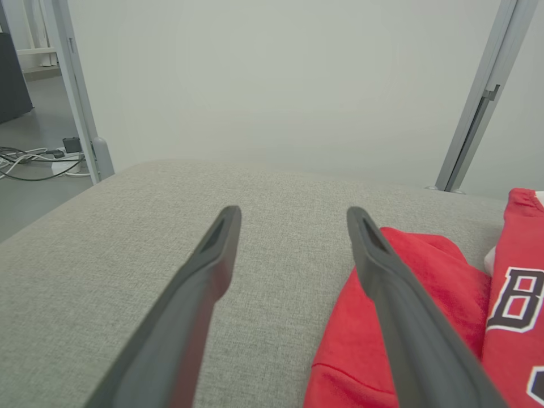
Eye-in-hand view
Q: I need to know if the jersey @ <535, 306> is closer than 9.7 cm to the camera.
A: no
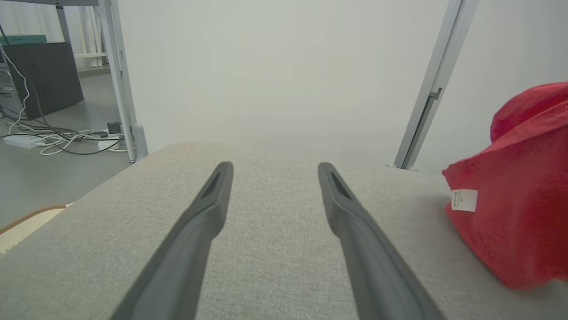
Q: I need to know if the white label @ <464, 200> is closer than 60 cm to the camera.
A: yes
